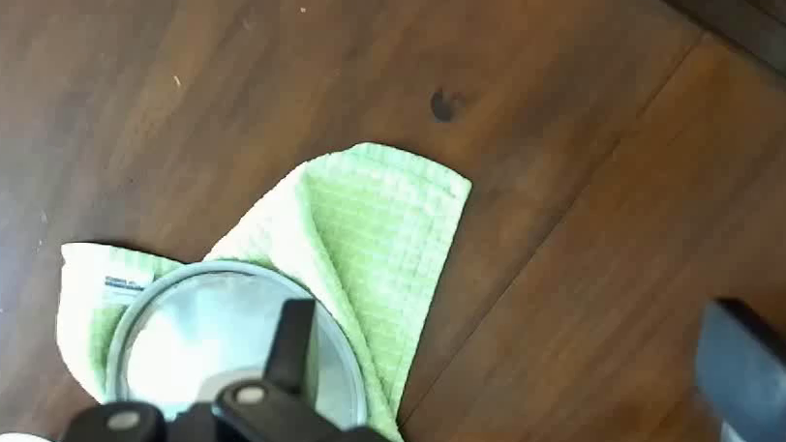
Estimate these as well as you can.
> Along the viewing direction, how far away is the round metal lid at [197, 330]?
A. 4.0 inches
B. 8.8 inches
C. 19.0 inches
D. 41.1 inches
C. 19.0 inches
